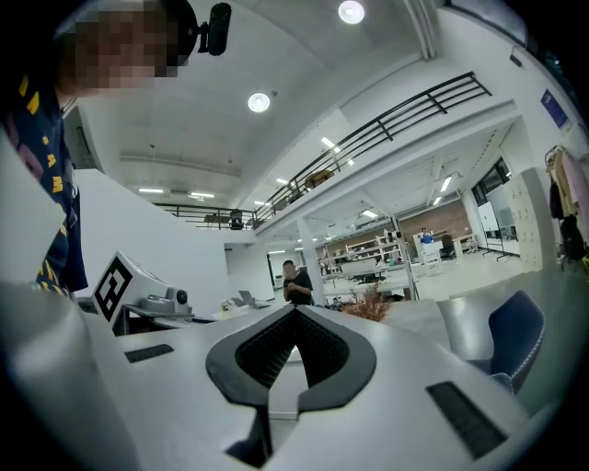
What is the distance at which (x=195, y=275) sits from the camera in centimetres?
239.7

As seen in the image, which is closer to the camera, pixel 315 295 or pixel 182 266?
pixel 182 266

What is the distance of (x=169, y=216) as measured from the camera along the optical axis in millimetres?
2275

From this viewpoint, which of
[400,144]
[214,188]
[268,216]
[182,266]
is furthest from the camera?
[214,188]

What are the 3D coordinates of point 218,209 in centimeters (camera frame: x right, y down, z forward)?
(-280.2, -108.2, 461.2)

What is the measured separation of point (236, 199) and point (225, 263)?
5.145 metres

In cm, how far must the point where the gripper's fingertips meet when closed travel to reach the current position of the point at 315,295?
344.6

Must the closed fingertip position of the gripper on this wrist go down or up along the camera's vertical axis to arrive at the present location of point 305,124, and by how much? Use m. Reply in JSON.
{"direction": "up", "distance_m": 3.386}

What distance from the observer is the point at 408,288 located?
6.522 feet

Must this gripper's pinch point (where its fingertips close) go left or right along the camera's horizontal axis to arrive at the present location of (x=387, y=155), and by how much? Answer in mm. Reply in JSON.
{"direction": "right", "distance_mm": 1623}

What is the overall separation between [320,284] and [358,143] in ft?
11.258

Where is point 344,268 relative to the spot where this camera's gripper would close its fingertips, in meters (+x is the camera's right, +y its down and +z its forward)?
(1.028, 0.557, 2.681)

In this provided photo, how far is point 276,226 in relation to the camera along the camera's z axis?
440.1cm

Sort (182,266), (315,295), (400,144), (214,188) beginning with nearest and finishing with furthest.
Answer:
(400,144), (182,266), (315,295), (214,188)

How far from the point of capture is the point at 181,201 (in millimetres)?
6008

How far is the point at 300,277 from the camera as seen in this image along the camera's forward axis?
2.056 meters

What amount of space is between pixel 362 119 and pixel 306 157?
339.2 centimetres

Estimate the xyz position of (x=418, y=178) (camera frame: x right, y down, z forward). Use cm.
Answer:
(320.0, -159.9, 276.3)

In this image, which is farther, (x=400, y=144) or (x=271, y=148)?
(x=271, y=148)

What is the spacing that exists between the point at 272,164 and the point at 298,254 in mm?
5687

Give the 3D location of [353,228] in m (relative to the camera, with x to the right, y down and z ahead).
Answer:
(1.256, -0.226, 2.874)

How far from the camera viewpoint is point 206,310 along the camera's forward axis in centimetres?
233.9

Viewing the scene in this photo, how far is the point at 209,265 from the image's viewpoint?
2663 millimetres

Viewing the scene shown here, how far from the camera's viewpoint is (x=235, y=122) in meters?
3.704

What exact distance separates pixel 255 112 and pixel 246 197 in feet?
12.117

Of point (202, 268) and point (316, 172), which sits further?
point (316, 172)

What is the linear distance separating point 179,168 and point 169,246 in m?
4.715
